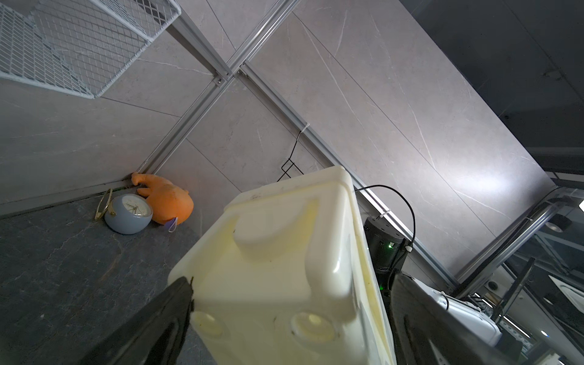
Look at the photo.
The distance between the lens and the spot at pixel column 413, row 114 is 65.8 cm.
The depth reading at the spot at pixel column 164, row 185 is 58.5 cm.
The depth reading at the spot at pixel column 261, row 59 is 64.7 cm.
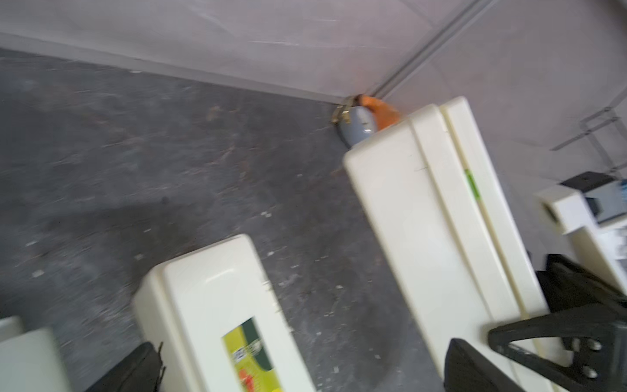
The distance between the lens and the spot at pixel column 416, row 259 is 23.7 cm.
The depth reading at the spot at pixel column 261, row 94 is 51.8 cm.
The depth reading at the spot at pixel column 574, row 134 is 59.0 cm.
